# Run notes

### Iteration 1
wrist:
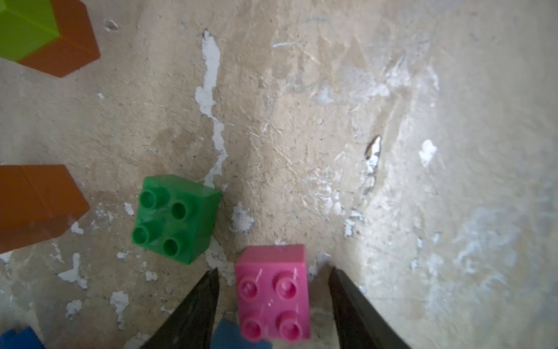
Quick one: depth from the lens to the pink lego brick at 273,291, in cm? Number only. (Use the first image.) 8.2

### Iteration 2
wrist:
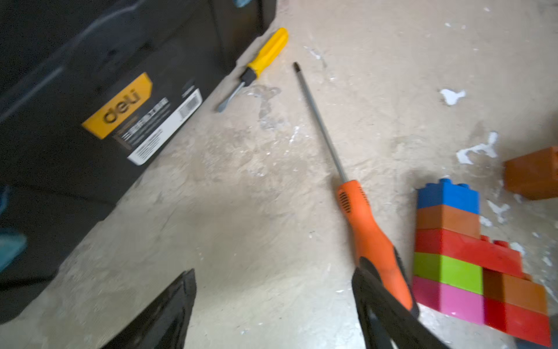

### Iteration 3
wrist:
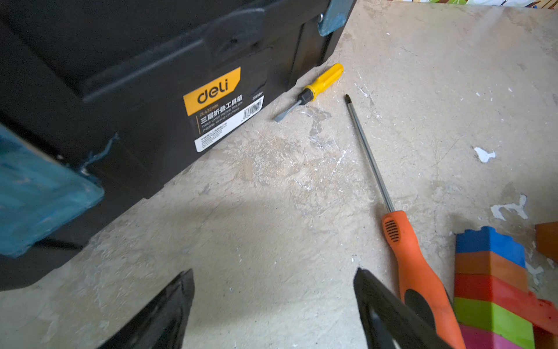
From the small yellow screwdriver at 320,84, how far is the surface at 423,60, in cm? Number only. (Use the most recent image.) 21.3
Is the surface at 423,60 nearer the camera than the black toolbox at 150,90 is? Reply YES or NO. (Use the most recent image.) NO.
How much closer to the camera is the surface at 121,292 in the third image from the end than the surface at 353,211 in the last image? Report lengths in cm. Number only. 7.8
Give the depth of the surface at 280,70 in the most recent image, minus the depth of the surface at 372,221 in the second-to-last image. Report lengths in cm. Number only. 2.9
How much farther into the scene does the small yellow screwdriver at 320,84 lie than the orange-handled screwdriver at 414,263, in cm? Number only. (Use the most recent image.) 7.9
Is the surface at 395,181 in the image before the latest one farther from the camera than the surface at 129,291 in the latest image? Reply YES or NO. YES.
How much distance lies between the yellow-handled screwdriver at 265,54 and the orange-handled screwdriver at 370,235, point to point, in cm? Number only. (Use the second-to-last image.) 20.5
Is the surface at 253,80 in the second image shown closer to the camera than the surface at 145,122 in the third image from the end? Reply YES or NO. NO.
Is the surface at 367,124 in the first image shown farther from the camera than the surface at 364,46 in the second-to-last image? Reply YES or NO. NO.
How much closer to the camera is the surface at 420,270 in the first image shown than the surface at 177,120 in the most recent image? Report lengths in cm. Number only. 3.9
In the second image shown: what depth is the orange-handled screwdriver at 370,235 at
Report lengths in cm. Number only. 16.1
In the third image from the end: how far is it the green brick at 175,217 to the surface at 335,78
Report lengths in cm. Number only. 9.7
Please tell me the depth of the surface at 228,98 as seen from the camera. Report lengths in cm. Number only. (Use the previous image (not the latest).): 20.8
